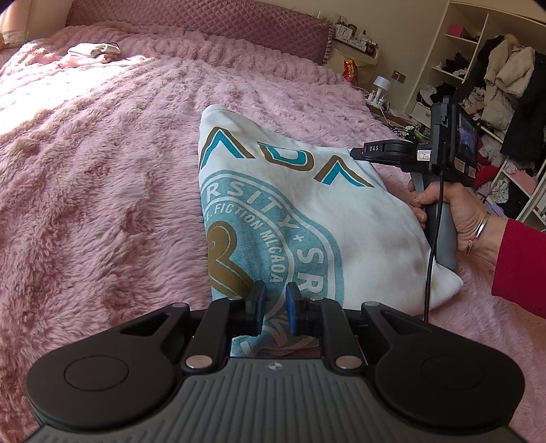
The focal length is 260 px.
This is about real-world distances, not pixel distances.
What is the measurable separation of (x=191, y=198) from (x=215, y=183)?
0.098ft

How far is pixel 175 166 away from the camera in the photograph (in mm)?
268

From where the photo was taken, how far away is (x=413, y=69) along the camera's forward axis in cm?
195.1

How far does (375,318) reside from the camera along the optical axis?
0.262 ft

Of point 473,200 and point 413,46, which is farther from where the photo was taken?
point 413,46

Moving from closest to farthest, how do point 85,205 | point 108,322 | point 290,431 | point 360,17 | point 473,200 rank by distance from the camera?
1. point 290,431
2. point 108,322
3. point 85,205
4. point 473,200
5. point 360,17

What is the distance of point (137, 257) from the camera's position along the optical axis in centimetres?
17.0

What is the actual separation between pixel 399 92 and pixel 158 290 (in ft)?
9.176

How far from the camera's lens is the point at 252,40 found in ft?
4.656

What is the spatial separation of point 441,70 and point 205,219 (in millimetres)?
2892

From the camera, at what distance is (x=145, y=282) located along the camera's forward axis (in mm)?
159

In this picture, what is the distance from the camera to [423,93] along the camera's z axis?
2.061 metres

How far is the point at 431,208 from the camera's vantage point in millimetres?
268

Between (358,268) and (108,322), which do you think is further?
(358,268)

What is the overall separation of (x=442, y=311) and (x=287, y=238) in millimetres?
183

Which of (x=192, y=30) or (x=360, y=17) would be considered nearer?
(x=192, y=30)

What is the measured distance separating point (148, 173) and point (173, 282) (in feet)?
0.462

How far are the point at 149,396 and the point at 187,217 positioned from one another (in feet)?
0.588

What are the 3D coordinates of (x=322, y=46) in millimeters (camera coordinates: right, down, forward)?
(365, -1358, 1532)

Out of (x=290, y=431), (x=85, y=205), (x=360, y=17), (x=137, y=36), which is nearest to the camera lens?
(x=290, y=431)

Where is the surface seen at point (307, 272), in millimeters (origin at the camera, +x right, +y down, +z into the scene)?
(23, 31, 174)

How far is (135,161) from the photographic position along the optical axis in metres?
0.255

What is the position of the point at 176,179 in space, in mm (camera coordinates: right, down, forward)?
(-102, -50, 249)
